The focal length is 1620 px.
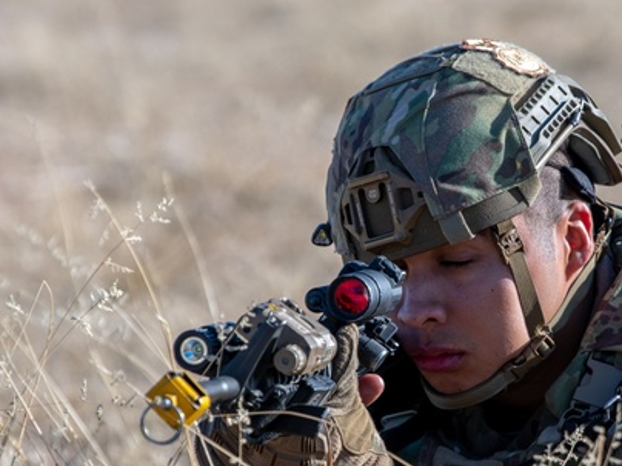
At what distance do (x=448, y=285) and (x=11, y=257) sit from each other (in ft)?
15.4

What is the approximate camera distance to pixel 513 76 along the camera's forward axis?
10.2 ft

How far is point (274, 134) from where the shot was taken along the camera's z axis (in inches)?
358

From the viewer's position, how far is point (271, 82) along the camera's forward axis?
10.9m

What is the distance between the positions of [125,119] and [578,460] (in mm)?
7249

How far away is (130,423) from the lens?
16.7 feet

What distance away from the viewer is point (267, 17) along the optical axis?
523 inches

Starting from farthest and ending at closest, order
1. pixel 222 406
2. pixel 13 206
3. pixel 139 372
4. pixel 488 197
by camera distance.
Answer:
pixel 13 206 > pixel 139 372 > pixel 488 197 > pixel 222 406

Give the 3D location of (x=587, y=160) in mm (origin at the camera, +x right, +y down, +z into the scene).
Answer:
(552, -146, 3221)

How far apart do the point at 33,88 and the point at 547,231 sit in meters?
8.36

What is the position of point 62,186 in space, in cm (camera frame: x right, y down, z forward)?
(-130, -24, 874)

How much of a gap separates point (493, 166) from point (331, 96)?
7.46 meters

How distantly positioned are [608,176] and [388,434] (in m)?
0.70

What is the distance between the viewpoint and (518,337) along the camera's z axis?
3023 millimetres

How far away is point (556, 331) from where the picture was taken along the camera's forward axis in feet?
10.3

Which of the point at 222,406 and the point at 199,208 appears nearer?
the point at 222,406

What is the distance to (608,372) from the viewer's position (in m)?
2.92

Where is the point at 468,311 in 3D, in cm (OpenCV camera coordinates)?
(30, 15, 303)

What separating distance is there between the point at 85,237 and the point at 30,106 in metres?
3.54

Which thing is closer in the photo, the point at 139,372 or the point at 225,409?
the point at 225,409

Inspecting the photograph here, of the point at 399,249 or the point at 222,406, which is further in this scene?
the point at 399,249

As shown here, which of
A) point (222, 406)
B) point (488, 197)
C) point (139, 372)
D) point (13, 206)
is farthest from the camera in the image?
point (13, 206)

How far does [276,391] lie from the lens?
2.41 metres
